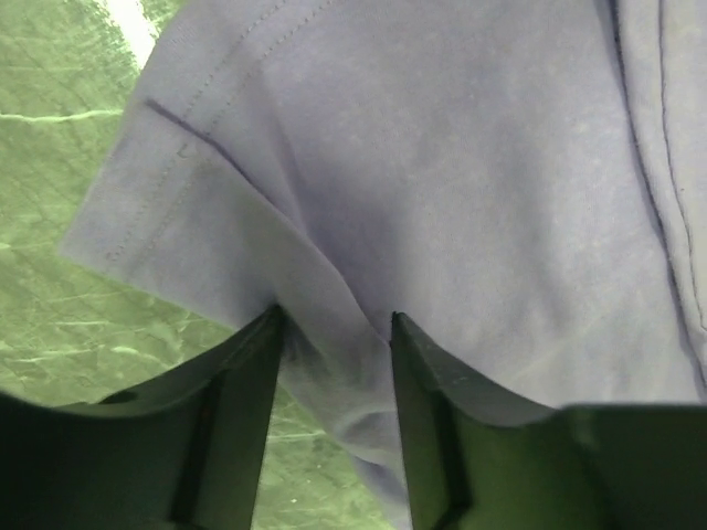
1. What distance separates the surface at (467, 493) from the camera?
6.0 cm
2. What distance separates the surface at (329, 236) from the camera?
13.9 cm
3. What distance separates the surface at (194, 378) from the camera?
8.6 cm
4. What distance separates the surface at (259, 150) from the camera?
12.3 cm
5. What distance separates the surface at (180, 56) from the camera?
11.0 cm
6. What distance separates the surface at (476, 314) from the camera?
16.2 cm
